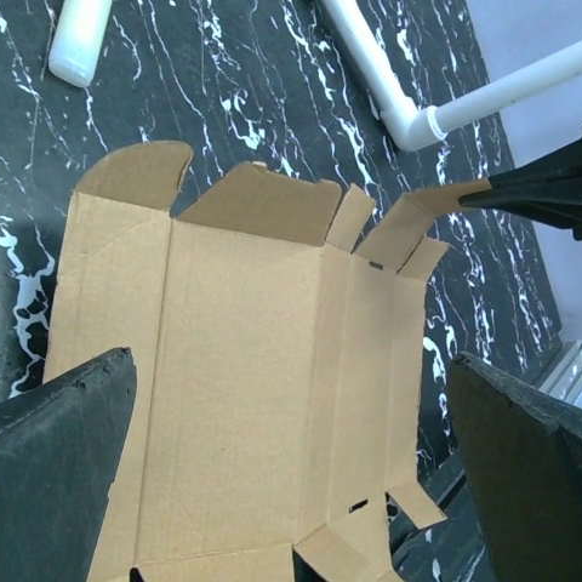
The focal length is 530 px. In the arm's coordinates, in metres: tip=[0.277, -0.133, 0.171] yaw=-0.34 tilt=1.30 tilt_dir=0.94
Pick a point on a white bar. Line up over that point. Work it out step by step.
White bar: pixel (547, 69)
Spot straight below the gripper: (61, 398)
Error right in the picture: about 0.289 m
Error up in the picture: about 0.275 m
Picture right, in the arm's axes = (cos(yaw), sin(yaw)) = (cos(-0.34), sin(-0.34)) = (0.943, -0.333)
Picture up, in the arm's axes = (-sin(yaw), cos(yaw)) = (0.333, 0.943)
Move = error right * picture right + error up * picture up = 0.289 * (0.943, -0.333) + 0.275 * (0.333, 0.943) = (0.364, 0.163) m
Target = tip + move = (0.277, -0.133) + (0.364, 0.163) = (0.641, 0.030) m
Distance to move = sqrt(0.364^2 + 0.163^2) = 0.399 m
Already lined up (within 0.02 m)? 0.399 >= 0.02, so no
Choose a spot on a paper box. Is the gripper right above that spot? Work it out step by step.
Paper box: pixel (266, 318)
Spot straight below the gripper: (61, 398)
Error right in the picture: about 0.084 m
Error up in the picture: about 0.047 m
Picture right, in the arm's axes = (cos(yaw), sin(yaw)) = (cos(-0.34), sin(-0.34)) = (0.943, -0.333)
Picture up, in the arm's axes = (-sin(yaw), cos(yaw)) = (0.333, 0.943)
Move = error right * picture right + error up * picture up = 0.084 * (0.943, -0.333) + 0.047 * (0.333, 0.943) = (0.095, 0.016) m
Target = tip + move = (0.277, -0.133) + (0.095, 0.016) = (0.372, -0.117) m
Distance to move = sqrt(0.095^2 + 0.016^2) = 0.096 m
Lined up (within 0.02 m)? 0.096 >= 0.02, so no
